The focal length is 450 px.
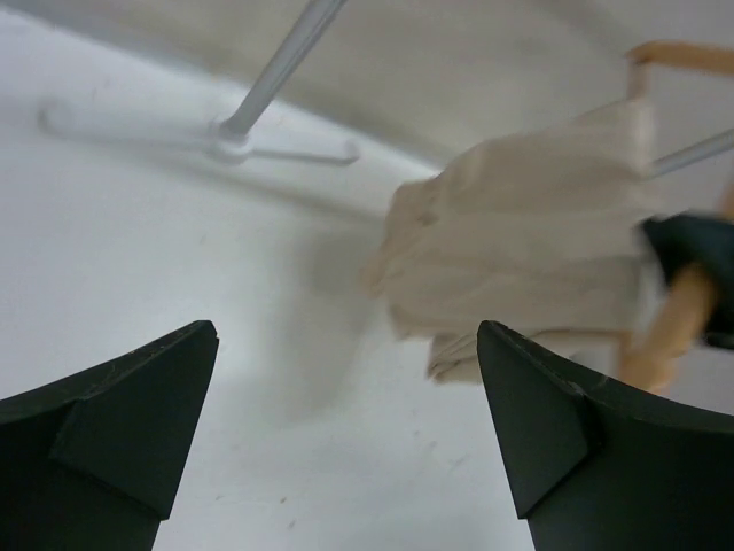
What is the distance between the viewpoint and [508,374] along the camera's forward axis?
11.9cm

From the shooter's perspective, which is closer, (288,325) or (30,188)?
(30,188)

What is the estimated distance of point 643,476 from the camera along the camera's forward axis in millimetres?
63

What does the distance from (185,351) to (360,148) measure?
0.596 m

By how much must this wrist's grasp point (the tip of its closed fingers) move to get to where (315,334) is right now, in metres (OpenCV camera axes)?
(-0.060, 0.048, 0.399)

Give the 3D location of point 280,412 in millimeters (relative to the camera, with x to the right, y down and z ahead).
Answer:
(-100, 145, 497)

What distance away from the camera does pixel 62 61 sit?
0.470 m

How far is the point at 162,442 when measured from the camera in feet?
0.359

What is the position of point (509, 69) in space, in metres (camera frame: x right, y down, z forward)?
(0.182, -0.277, 0.581)

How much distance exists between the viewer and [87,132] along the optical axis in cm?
46.2

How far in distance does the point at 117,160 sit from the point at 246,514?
392 millimetres

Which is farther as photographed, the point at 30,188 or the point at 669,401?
the point at 30,188

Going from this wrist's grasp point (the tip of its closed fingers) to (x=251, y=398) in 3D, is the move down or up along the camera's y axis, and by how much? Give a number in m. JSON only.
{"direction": "down", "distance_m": 0.110}

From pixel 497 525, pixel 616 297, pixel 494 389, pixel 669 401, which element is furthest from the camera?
pixel 497 525

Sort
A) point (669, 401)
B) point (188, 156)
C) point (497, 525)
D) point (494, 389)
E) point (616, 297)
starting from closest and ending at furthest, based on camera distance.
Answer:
point (669, 401) < point (494, 389) < point (616, 297) < point (188, 156) < point (497, 525)

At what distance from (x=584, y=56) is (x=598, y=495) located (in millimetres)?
629

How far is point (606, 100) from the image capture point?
0.638m

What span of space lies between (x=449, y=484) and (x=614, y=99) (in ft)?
1.927

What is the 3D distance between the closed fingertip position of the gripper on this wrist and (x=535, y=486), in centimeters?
7.1

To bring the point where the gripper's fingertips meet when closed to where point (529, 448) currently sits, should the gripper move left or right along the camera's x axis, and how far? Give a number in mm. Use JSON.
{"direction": "right", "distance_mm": 43}

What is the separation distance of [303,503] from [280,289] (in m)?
0.239

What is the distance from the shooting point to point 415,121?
0.678m

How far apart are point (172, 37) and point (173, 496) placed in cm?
55.8

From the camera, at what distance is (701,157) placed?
1.796 ft

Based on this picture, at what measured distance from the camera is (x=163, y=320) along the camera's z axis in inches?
17.89

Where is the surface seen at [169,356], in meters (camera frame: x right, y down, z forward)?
(-0.051, 0.019, 0.113)

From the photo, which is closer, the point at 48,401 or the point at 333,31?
the point at 48,401
